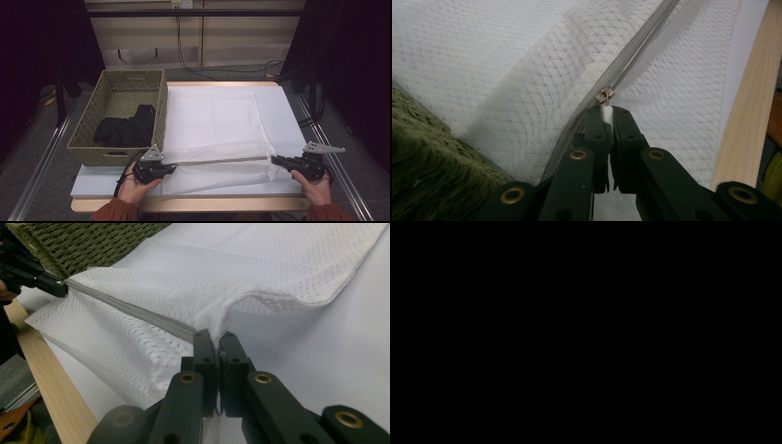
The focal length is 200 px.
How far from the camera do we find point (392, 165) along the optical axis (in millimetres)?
38

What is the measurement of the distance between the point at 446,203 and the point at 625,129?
2.57 inches

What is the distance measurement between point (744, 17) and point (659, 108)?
6.94 inches

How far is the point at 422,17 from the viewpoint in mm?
180

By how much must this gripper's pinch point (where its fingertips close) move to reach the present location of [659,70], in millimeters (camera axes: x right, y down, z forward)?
(52, -42, 58)

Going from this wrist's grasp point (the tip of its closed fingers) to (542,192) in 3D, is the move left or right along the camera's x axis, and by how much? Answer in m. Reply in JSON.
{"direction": "left", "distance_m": 0.024}

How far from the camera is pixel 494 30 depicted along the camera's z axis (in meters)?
0.18

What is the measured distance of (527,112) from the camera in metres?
0.11

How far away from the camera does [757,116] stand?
18.4 centimetres

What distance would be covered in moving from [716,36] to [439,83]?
25.8 cm

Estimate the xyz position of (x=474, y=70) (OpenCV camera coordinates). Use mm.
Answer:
(-90, -32, 157)

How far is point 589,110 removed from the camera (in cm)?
10.1

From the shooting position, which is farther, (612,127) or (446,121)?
(446,121)

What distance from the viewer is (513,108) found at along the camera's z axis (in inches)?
4.45

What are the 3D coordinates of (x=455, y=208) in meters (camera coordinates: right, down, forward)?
(-0.045, 0.033, 0.067)

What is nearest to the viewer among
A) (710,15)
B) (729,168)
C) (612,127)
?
(612,127)

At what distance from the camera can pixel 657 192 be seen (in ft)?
0.18

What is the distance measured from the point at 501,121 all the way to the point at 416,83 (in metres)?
0.09

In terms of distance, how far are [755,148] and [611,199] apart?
0.485ft

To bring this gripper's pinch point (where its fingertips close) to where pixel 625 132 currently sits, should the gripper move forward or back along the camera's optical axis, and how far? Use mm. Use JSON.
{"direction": "back", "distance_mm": 35}

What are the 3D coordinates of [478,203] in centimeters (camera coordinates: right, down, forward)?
(-4.3, 3.7, 7.9)

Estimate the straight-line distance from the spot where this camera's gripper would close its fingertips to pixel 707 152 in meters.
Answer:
0.08

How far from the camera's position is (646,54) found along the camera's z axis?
0.545 ft

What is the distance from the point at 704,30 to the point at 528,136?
0.684 feet

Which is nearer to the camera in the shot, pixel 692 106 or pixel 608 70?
pixel 608 70

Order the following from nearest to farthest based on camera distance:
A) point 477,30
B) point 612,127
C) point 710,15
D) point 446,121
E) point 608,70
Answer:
point 612,127, point 608,70, point 446,121, point 477,30, point 710,15

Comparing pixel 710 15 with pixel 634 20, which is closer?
pixel 634 20
